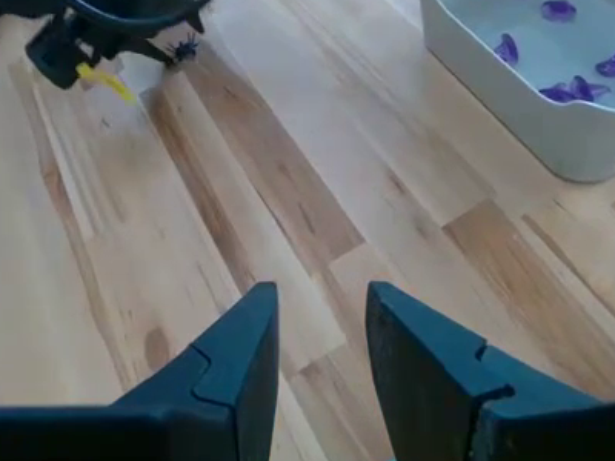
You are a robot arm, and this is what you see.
**Question:** What's the depth of the spot at x=74, y=297 in this frame? [millimeters]
**Answer:** Roughly 349 mm from the viewpoint.

**Question:** Estimate the distance from the camera to the spot at x=5, y=444. [millimeters]
**Answer:** 34 mm from the camera.

**Question:** Could you check if the spot at x=491, y=429 is closer to the camera than 100 mm?
**Answer:** yes

**Question:** Would you say the spot at x=249, y=134 is behind the spot at x=534, y=99, depth-wise, from the camera's view?
**Answer:** yes

**Question:** The spot at x=491, y=429 is how far from the spot at x=5, y=444? [millimeters]
**Answer:** It comes to 48 mm.

